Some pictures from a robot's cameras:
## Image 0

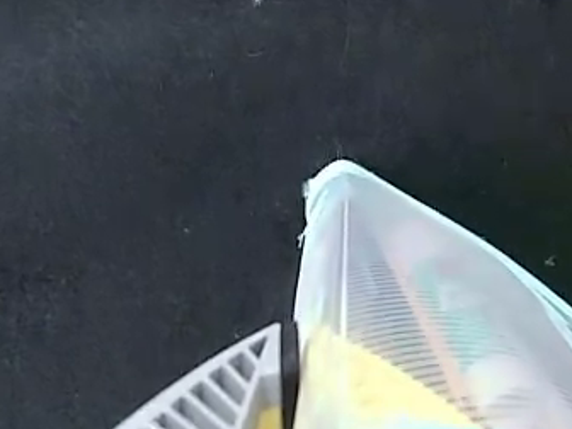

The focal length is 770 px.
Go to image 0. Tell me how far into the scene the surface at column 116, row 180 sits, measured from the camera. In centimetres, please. Around 19.5 cm.
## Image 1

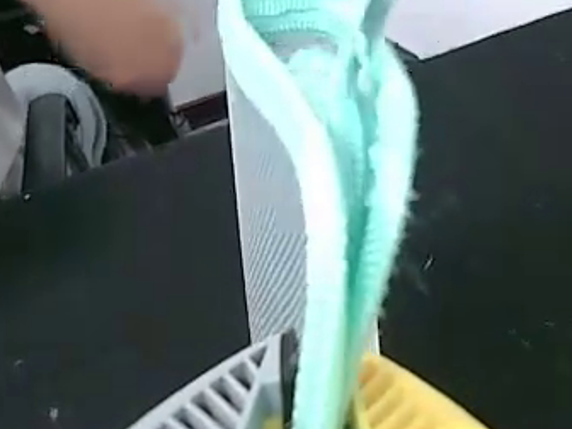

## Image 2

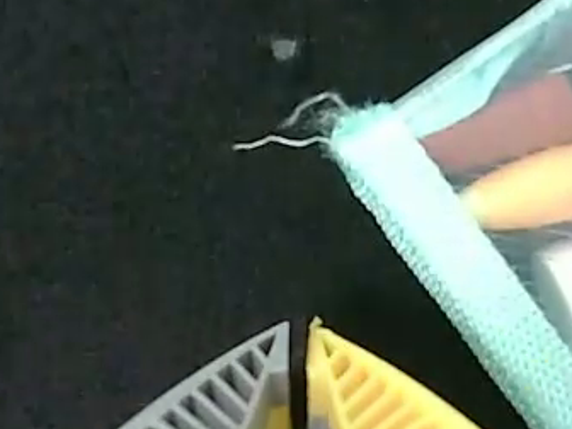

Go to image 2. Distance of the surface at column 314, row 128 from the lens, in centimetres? Around 13.2 cm.
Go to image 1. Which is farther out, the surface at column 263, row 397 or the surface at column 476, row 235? The surface at column 476, row 235.
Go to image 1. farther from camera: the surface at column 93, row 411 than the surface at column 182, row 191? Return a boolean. False
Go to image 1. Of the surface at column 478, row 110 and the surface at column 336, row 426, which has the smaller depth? The surface at column 336, row 426.
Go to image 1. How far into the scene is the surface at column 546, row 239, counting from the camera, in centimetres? Around 38.6 cm.
